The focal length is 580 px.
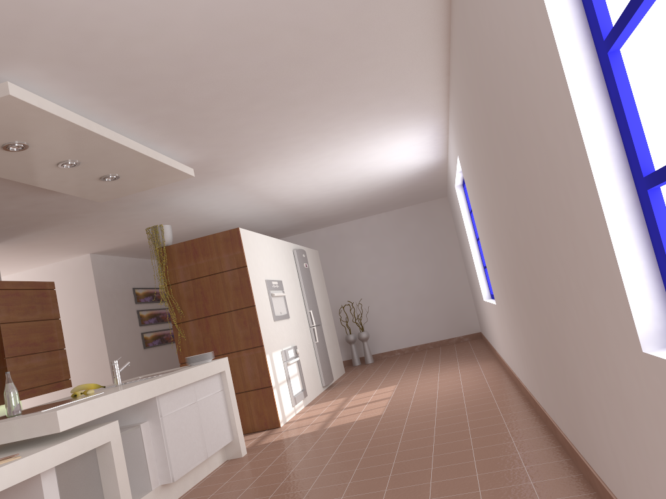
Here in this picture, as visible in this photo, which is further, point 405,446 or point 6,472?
point 405,446

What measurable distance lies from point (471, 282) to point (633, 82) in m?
7.55

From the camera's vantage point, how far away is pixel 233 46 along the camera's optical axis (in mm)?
3162

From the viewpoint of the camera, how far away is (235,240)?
577cm

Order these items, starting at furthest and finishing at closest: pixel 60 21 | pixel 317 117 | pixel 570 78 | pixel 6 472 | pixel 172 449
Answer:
pixel 317 117 → pixel 172 449 → pixel 60 21 → pixel 6 472 → pixel 570 78

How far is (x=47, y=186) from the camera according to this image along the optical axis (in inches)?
171

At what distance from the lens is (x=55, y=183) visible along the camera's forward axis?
4.32 meters

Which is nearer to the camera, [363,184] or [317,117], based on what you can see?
[317,117]

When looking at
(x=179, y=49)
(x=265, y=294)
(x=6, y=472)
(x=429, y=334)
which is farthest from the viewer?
(x=429, y=334)

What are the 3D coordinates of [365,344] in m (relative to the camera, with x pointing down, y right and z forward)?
(1.60, 0.56, 9.78)

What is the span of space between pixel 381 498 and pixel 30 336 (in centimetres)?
458

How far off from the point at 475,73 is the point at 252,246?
358cm

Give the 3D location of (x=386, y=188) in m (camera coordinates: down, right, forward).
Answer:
(-0.86, 0.75, 8.08)

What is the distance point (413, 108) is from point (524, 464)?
10.0 ft

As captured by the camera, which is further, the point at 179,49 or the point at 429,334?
the point at 429,334

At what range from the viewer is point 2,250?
21.8 feet

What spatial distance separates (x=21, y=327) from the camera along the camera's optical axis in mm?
5865

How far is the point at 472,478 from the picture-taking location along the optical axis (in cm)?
289

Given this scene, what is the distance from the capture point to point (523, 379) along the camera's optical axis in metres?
4.38

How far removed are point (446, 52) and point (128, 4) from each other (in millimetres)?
2151

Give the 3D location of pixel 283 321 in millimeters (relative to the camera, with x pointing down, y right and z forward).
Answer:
(810, -561, 6500)

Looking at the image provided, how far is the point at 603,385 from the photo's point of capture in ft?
5.99

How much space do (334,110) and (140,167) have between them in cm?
156
